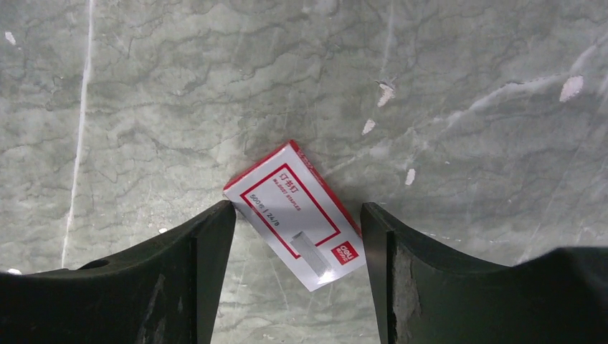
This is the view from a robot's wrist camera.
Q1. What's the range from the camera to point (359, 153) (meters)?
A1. Around 0.144 meters.

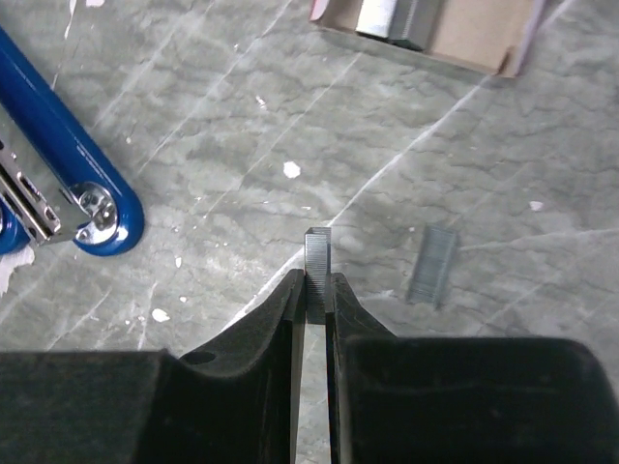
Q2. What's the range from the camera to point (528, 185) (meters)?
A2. Around 0.156 meters.

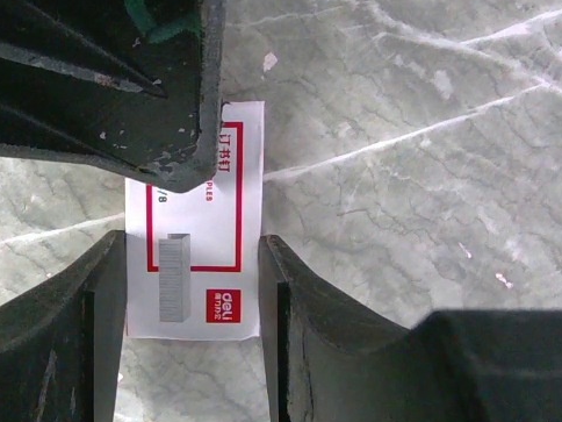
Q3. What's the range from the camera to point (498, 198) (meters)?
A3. Around 0.170 meters.

